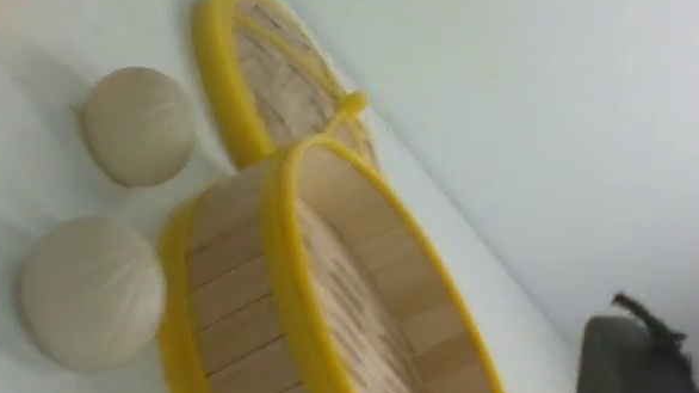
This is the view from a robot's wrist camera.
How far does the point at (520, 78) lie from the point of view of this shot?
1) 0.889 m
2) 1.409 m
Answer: 1) 0.889 m
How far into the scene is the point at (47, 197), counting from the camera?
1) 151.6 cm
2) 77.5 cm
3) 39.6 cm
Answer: 3) 39.6 cm
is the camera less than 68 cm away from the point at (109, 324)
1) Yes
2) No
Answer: 1) Yes
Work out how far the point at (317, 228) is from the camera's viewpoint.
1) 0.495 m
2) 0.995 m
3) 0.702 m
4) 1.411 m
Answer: 1) 0.495 m
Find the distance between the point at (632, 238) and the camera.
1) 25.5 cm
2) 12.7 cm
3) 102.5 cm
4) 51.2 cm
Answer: 3) 102.5 cm
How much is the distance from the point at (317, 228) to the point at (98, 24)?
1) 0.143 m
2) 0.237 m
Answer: 1) 0.143 m
